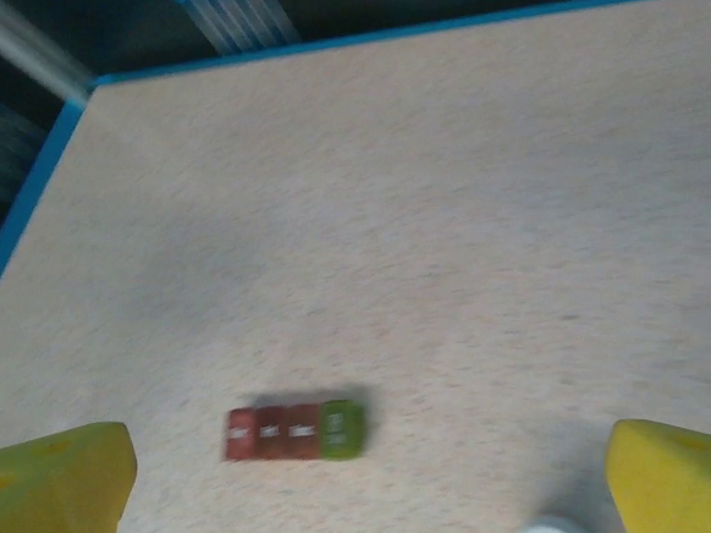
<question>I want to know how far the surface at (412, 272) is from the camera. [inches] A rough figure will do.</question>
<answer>Around 15 in.</answer>
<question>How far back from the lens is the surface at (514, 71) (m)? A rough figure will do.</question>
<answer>Around 0.42 m.</answer>
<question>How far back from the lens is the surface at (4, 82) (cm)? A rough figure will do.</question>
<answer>Around 71 cm.</answer>
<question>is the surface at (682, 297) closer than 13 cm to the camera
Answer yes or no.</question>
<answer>No.</answer>
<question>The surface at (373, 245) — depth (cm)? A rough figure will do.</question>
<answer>Around 42 cm.</answer>
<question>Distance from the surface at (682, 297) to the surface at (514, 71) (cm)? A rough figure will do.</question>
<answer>Around 24 cm.</answer>
